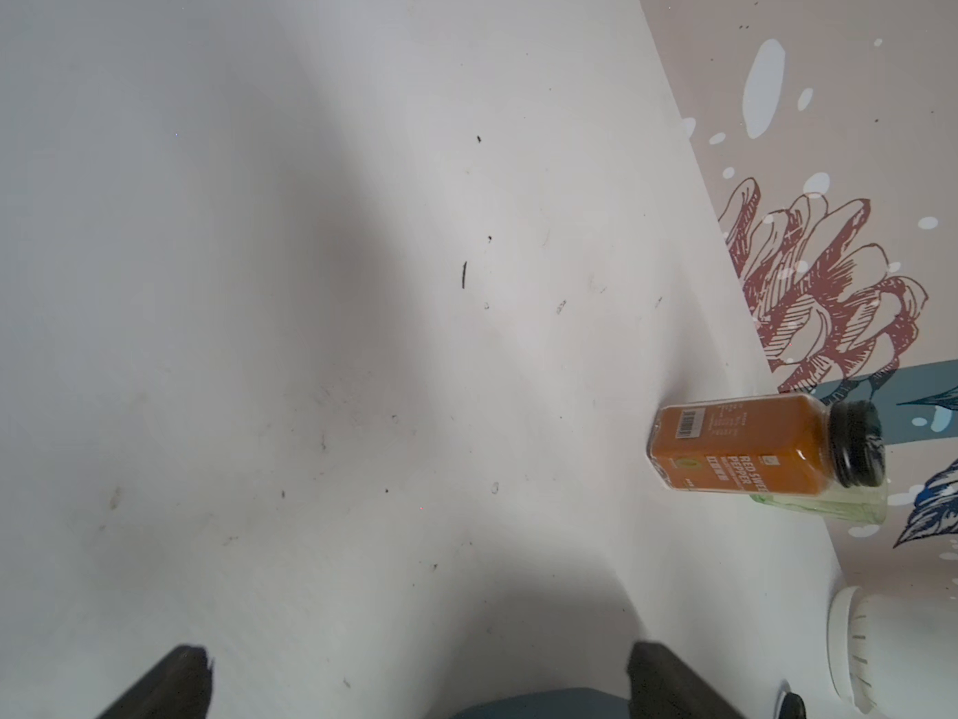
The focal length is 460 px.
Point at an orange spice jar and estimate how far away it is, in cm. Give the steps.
Pixel: (783, 445)
Opposite edges: (766, 396), (766, 493)
Size in pixels = 493 − 396 = 97 px
True size ≈ 5.3 cm
Distance from the camera = focal length × true size / size in pixels = 460 × 5.3 / 97 = 25.1 cm
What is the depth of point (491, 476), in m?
0.223
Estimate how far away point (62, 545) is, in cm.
12.6
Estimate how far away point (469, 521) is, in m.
0.212
